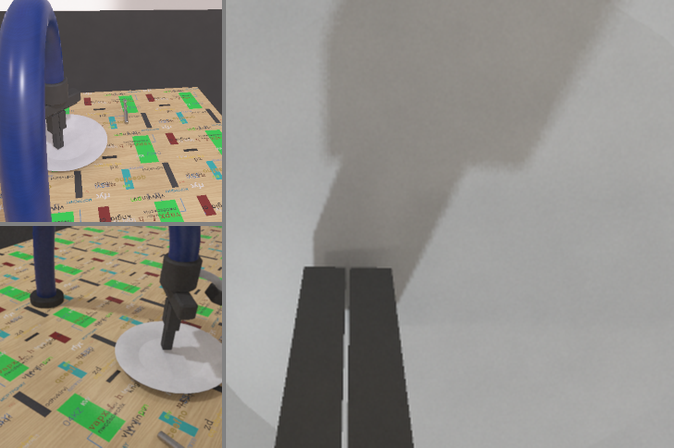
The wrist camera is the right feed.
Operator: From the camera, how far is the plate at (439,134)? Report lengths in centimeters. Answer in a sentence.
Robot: In camera coordinates, the plate at (439,134) has a depth of 11.9 centimeters.
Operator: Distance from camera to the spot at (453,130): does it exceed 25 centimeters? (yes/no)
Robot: No.
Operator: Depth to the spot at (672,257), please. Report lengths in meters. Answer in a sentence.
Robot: The spot at (672,257) appears at a camera distance of 0.139 meters.
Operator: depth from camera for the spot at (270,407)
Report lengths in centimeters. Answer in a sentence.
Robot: The spot at (270,407) is at a depth of 14.5 centimeters.
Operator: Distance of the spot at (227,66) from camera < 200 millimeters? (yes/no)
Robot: Yes.
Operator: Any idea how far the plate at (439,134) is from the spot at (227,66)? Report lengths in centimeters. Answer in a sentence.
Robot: The distance from the plate at (439,134) to the spot at (227,66) is 4.5 centimeters.
